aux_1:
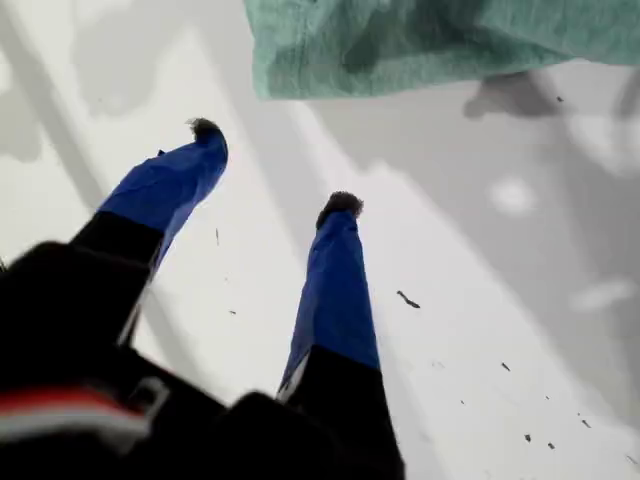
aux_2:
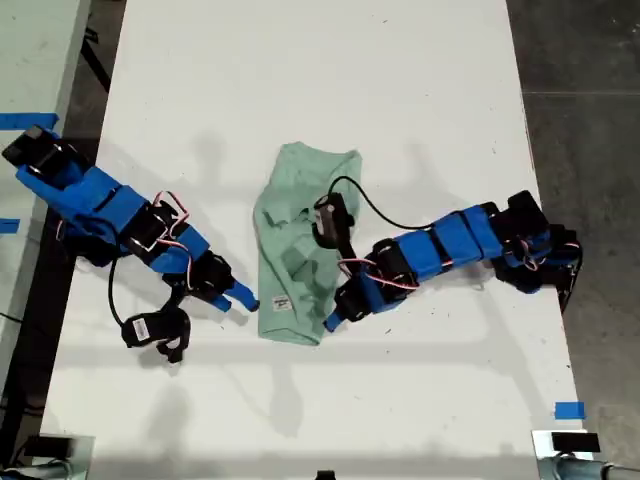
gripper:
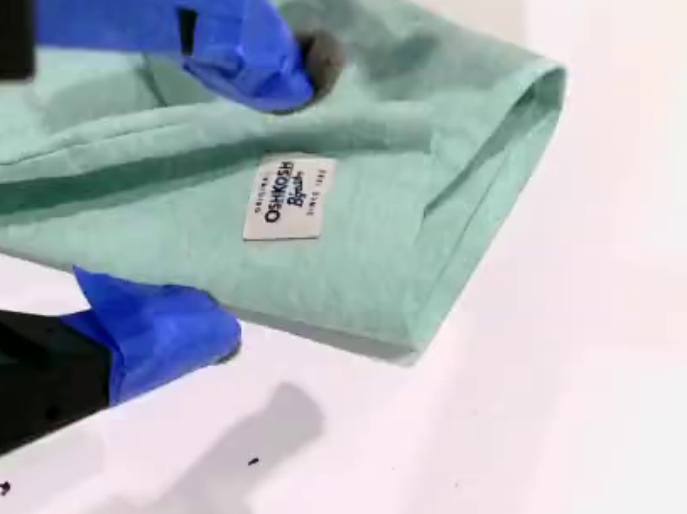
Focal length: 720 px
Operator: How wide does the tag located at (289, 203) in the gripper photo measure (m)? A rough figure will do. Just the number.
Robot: 0.02
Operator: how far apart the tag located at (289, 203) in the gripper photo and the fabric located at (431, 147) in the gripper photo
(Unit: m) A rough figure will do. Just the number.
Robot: 0.03
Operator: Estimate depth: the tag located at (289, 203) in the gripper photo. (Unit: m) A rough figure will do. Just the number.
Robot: 0.17
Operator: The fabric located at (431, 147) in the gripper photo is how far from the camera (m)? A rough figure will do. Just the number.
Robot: 0.16
